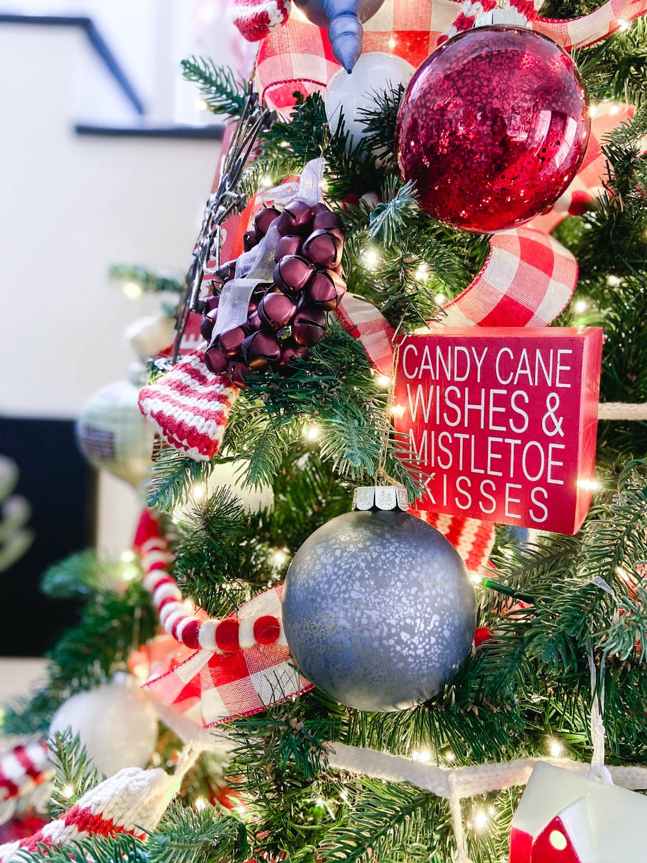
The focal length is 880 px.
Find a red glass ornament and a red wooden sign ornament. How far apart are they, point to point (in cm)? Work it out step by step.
Red glass ornament: pixel (493, 127), depth ≈ 33.9 cm
Red wooden sign ornament: pixel (502, 422), depth ≈ 36.9 cm
Difference in the image plane ≈ 11.3 cm
Depth difference = 36.9 - 33.9 = 3.0 cm
Total distance = sqrt(difference in the image plane^2 + depth difference^2) = sqrt(11.3^2 + 3.0^2) = 11.7 cm
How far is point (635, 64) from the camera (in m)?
0.404
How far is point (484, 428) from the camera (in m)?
0.374
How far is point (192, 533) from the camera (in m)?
0.435
